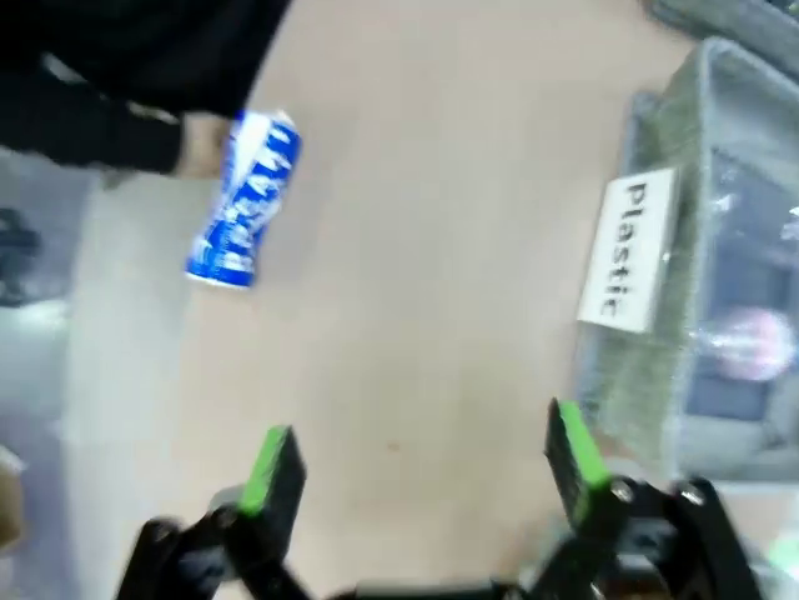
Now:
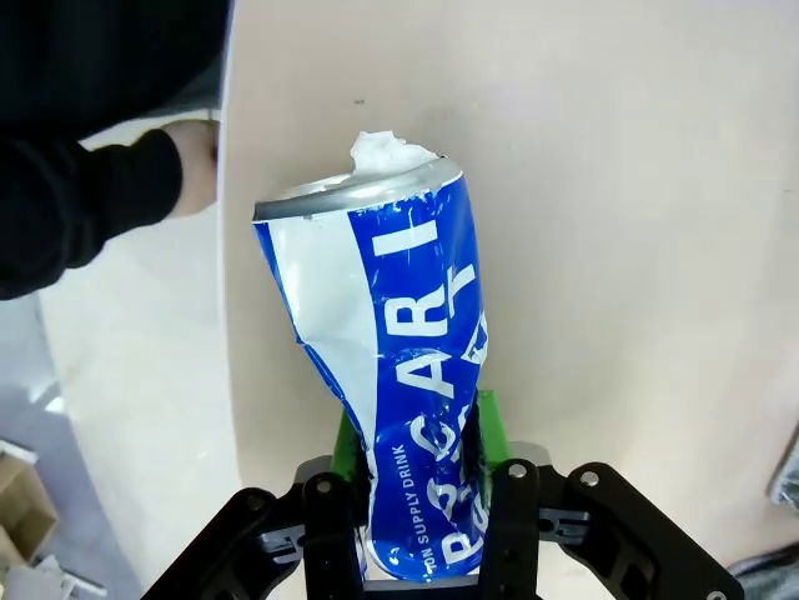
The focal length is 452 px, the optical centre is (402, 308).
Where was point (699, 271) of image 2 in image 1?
[448, 203]
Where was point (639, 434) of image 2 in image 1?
[420, 304]
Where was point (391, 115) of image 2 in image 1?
[304, 128]
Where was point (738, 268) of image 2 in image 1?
[477, 204]
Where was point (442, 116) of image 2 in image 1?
[323, 129]
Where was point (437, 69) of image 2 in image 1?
[324, 111]
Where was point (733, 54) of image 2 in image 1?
[472, 97]
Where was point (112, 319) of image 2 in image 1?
[129, 358]
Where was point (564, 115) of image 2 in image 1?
[373, 129]
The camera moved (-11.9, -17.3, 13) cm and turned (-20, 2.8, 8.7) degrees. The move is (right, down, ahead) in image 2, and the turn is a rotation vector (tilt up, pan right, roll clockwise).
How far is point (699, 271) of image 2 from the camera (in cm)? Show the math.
Match in image 1: (448, 203)
Lens distortion: too large to triangulate
Estimated depth ≈ 15.2 cm
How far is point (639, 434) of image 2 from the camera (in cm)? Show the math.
Match in image 1: (420, 304)
Lens distortion: too large to triangulate
Estimated depth ≈ 18.0 cm
